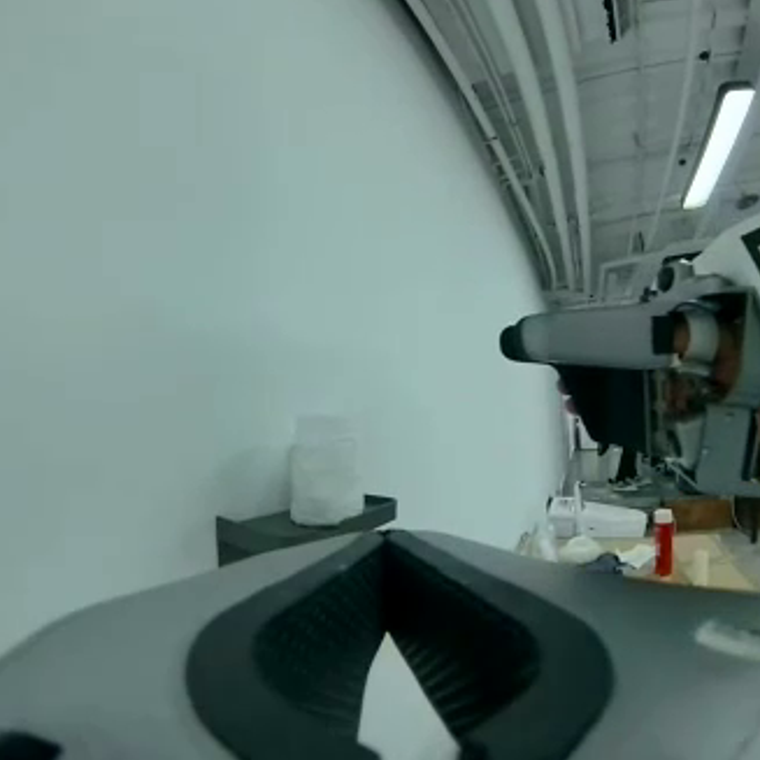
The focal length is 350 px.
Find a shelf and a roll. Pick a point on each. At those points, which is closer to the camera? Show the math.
Shelf: at (291, 533), depth ≈ 26.6 cm
Roll: at (321, 465), depth ≈ 31.2 cm
Depths: 26.6 < 31.2
Closer to the camera: shelf
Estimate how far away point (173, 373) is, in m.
0.277
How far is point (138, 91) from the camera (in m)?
0.249
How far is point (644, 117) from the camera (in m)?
1.579
